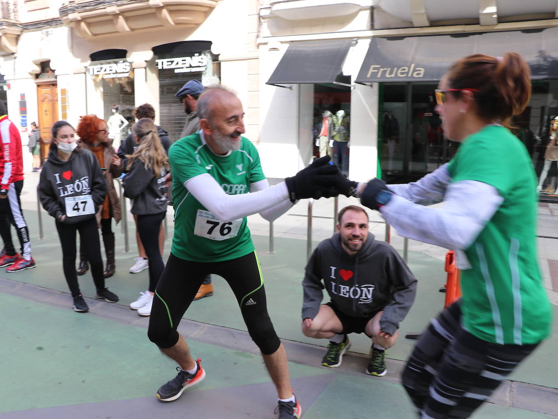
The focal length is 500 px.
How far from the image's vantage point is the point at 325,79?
11.0 metres

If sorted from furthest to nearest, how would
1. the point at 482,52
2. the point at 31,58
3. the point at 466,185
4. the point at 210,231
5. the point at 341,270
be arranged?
the point at 31,58
the point at 482,52
the point at 341,270
the point at 210,231
the point at 466,185

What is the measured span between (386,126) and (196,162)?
11.0 meters

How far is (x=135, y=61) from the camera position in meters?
15.0

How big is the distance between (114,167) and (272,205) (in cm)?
376

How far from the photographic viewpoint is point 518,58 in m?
1.69

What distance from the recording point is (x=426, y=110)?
1323 cm

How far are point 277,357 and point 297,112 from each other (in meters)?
10.2

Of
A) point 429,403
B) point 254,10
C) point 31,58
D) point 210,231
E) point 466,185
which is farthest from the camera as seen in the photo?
point 31,58

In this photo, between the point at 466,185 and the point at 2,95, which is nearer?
the point at 466,185

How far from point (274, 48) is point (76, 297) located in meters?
9.37

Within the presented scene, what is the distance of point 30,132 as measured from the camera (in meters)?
17.5

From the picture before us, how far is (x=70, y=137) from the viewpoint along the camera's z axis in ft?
14.7

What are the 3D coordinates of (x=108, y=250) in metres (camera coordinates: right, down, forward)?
(-1.90, 0.46, 5.58)

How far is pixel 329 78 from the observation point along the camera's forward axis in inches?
430

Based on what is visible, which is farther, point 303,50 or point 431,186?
point 303,50

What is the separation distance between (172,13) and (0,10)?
8362 millimetres

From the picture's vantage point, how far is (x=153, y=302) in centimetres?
275

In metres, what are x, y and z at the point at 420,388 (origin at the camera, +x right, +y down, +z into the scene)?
(0.59, 0.75, 2.10)

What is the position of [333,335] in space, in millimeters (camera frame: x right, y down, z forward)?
(368, 851, 3389)

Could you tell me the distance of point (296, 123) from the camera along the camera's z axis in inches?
491

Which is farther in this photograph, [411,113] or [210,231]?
[411,113]

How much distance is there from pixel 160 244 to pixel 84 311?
1.12 meters
